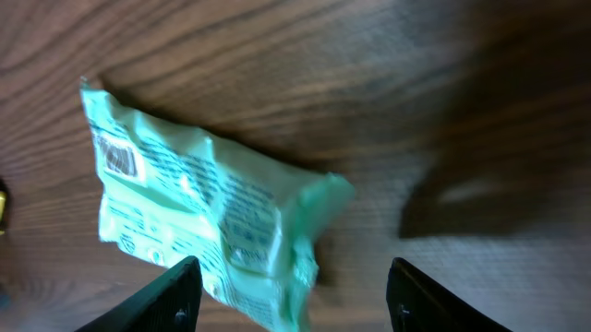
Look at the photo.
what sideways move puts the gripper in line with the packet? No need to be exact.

28mm to the left

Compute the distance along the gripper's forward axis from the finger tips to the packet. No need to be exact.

~12mm

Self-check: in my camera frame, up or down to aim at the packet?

Up

